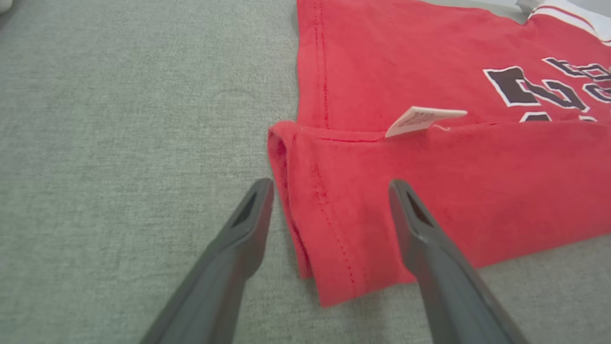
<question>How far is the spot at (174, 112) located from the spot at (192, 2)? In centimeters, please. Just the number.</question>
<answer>12.5</answer>
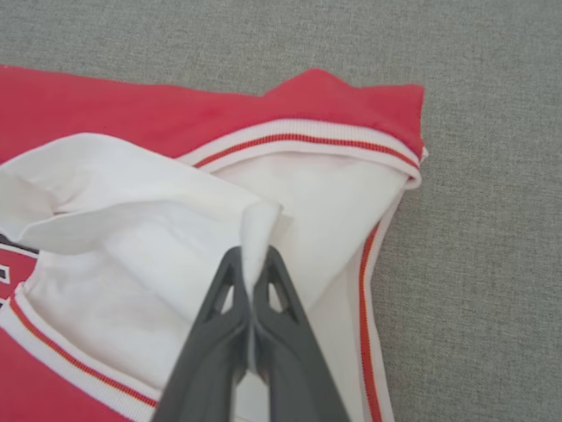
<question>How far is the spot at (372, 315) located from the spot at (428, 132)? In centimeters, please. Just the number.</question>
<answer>9.2</answer>
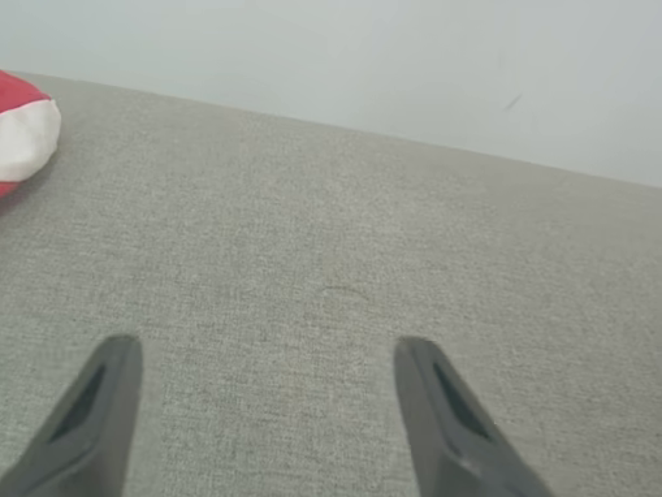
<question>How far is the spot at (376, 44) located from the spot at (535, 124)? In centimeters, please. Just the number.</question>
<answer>18.3</answer>
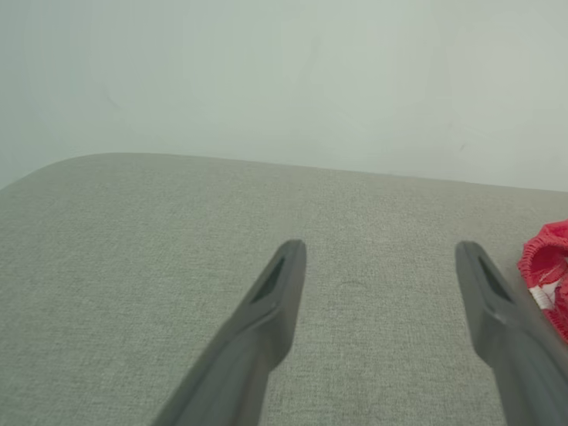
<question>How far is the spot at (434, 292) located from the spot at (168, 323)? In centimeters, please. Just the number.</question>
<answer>18.3</answer>
